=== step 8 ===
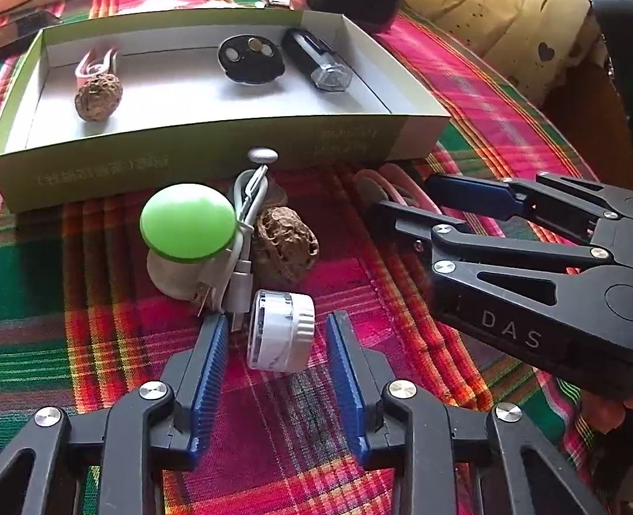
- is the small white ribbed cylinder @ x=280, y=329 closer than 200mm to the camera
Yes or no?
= yes
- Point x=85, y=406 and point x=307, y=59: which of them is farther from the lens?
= point x=307, y=59
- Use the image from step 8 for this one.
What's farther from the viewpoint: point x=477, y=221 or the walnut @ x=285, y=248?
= point x=477, y=221
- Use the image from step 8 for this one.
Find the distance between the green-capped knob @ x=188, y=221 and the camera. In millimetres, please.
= 114
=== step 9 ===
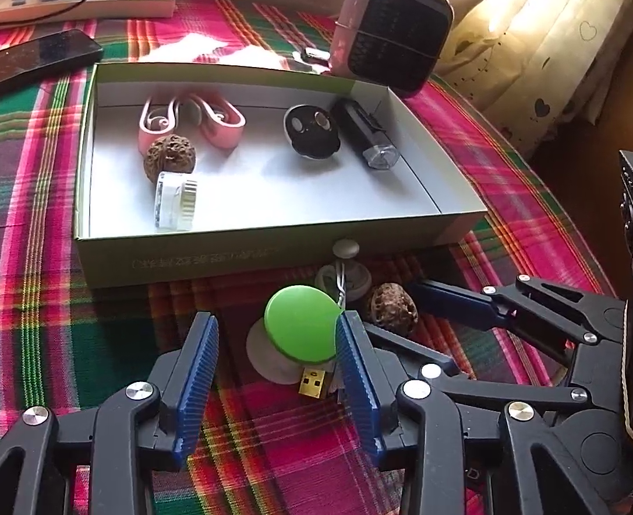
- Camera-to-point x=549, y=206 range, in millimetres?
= 382
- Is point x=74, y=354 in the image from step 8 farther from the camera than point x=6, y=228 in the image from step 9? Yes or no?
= no
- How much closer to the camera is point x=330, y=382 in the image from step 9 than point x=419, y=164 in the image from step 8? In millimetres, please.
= 65
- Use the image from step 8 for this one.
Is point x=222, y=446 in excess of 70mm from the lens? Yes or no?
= yes
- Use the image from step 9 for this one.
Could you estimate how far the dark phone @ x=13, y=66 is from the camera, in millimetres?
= 176
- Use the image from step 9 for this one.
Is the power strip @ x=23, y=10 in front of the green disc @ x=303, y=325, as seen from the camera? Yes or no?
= no
